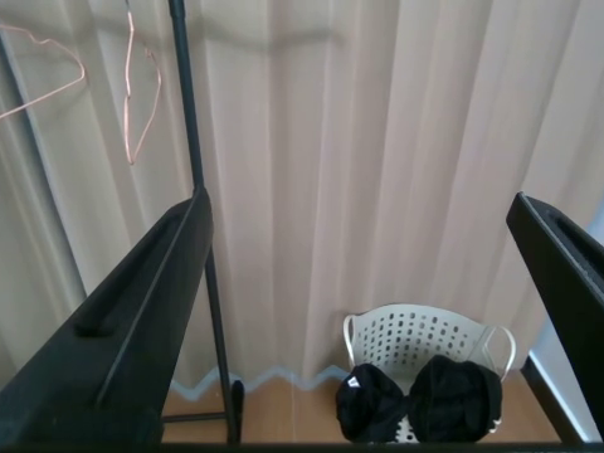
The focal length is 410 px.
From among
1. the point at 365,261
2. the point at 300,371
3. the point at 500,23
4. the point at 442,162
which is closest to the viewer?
the point at 500,23

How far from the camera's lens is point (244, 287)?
3.844ft

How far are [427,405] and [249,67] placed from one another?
0.87 metres

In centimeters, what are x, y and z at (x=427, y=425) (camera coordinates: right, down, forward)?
(29.2, 46.4, 93.0)

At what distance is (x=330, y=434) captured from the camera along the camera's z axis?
1.26 m

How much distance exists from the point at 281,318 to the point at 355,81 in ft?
2.52

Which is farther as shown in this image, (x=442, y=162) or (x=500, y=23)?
(x=442, y=162)

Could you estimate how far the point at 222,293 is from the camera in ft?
3.87

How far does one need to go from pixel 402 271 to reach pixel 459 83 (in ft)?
1.82

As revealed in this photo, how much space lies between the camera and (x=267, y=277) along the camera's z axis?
1225 mm

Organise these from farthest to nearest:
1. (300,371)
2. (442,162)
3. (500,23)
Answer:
1. (300,371)
2. (442,162)
3. (500,23)

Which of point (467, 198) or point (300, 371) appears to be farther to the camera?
point (300, 371)

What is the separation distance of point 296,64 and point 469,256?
0.72m

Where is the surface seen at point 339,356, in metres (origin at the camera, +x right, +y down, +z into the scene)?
(0.132, 0.453, 1.419)

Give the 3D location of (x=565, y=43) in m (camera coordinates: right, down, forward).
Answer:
(0.570, -0.396, 0.838)

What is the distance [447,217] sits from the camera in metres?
1.08

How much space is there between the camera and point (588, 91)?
0.90 metres

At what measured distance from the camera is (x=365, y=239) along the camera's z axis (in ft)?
3.66

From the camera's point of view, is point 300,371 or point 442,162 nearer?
point 442,162

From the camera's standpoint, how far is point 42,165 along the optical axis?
0.93 m

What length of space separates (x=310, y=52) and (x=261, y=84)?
14.0cm

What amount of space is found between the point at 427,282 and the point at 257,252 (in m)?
0.52

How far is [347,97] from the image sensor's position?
2.957 feet
